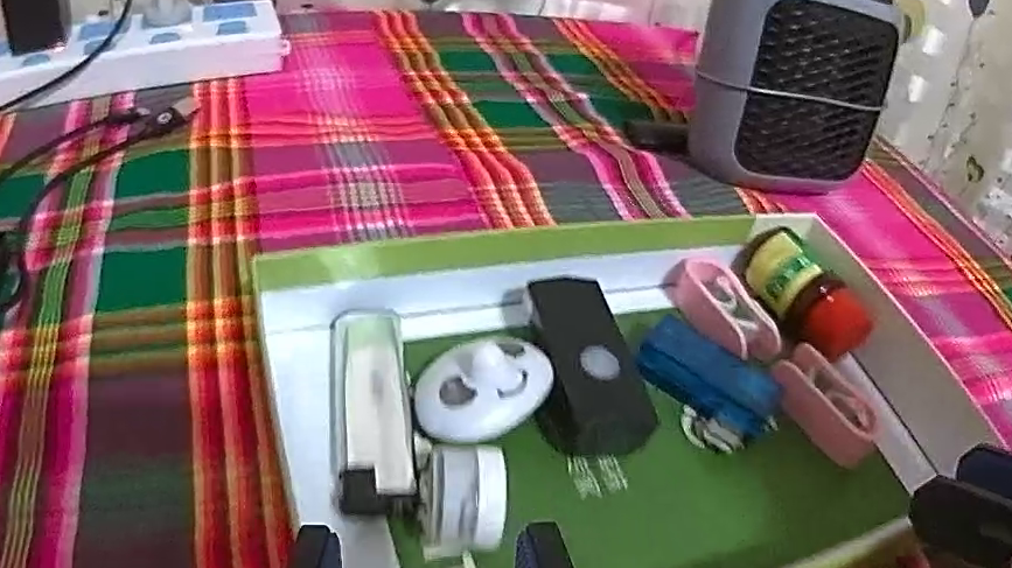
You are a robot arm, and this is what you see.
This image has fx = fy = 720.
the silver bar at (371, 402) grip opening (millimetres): 23
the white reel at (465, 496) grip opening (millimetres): 22
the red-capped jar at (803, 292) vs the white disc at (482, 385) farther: red-capped jar
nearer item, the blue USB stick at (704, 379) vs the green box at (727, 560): green box
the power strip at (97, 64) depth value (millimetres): 363
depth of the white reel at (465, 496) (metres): 0.181
